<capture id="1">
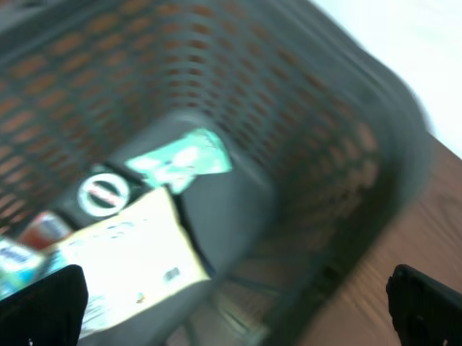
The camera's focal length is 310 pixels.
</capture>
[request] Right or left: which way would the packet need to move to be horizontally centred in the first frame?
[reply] right
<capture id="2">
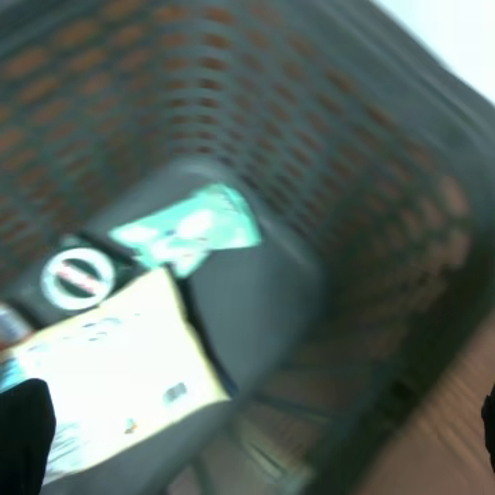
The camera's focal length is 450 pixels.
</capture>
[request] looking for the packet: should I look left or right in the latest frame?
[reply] left
